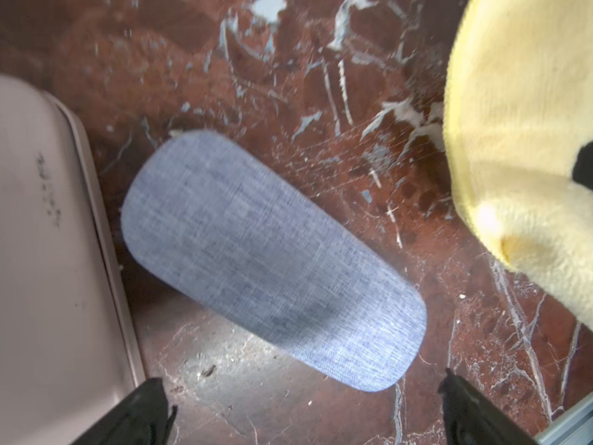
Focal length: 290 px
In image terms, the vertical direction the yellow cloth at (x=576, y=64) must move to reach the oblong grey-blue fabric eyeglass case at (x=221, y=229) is down.
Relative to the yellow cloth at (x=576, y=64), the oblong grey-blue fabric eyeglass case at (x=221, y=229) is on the left in the image.
